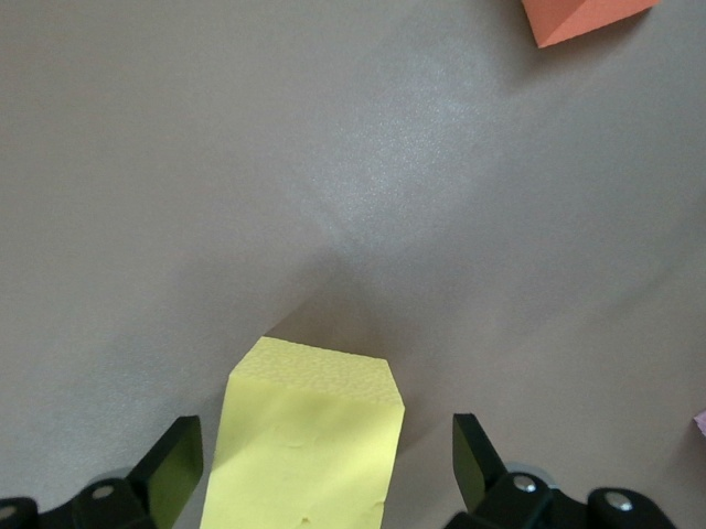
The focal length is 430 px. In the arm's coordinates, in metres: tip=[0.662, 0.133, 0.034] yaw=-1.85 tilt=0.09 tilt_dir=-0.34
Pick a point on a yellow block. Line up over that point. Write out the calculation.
Yellow block: at (310, 442)
Spot straight below the gripper: (327, 421)
Gap right in the picture ≈ -0.004 m
Gap up in the picture ≈ 0.003 m
Picture right, in the arm's axes = (cos(yaw), sin(yaw)) = (cos(-1.85), sin(-1.85)) = (-0.276, -0.961)
Picture up, in the arm's axes = (-sin(yaw), cos(yaw)) = (0.961, -0.276)
Move = gap right × picture right + gap up × picture up = -0.004 × (-0.276, -0.961) + 0.003 × (0.961, -0.276) = (0.004, 0.003) m
Goal = tip + move = (0.662, 0.133) + (0.004, 0.003) = (0.666, 0.136) m
Length of the move = √(0.004² + 0.003²) = 0.005 m
Already lined up (within 0.02 m)? 0.005 < 0.02, so yes
